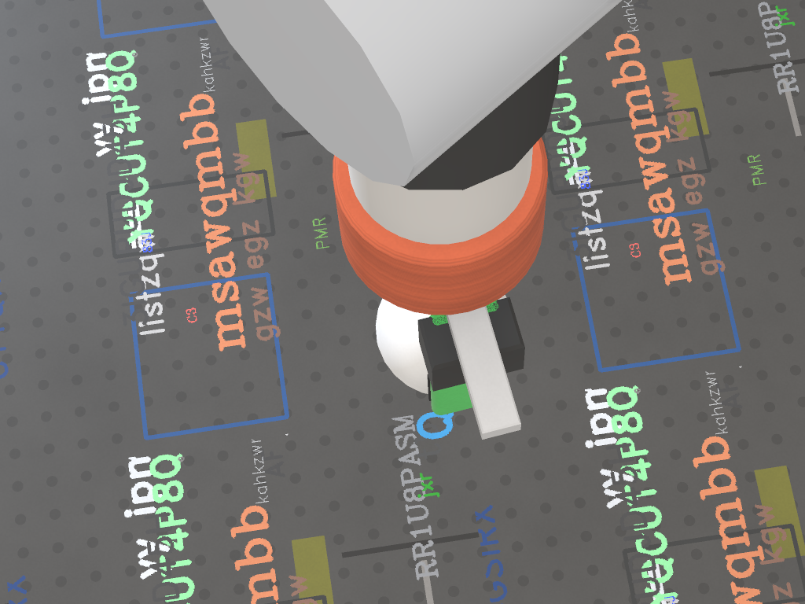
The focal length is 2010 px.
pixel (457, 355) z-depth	563 mm
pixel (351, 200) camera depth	536 mm
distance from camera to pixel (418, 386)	639 mm
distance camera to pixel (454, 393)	618 mm
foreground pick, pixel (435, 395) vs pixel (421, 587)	Pixel (435, 395)
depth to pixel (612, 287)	775 mm
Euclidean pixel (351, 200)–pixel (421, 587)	237 mm
